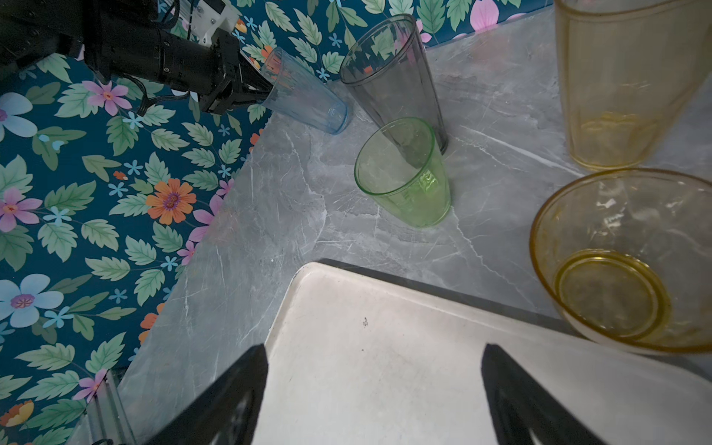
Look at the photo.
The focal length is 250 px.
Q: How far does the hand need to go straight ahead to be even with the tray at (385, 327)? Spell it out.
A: One hundred seventeen millimetres.
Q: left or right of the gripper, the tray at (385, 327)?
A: Right.
